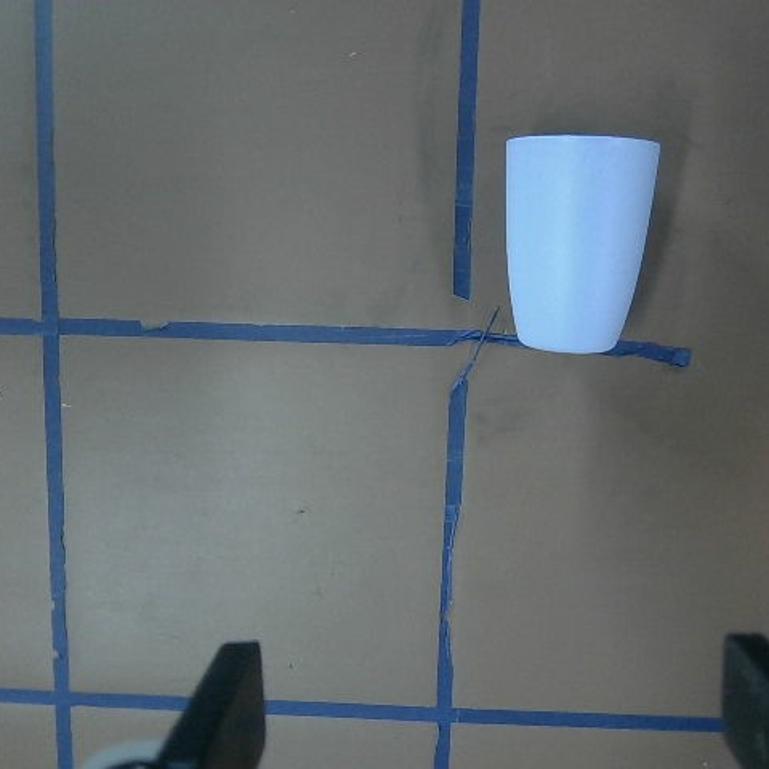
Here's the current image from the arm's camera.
Input: Left of the end effector or right of it, where's the cup located at (580, 191)?
Output: Right.
Input: how far till the fingertips are even with the cup located at (580, 191)
Output: 215 mm.
Input: Vertically, in the gripper's view, how far is the cup located at (580, 191) from the jaws' center line?
Output: Up 131 mm.
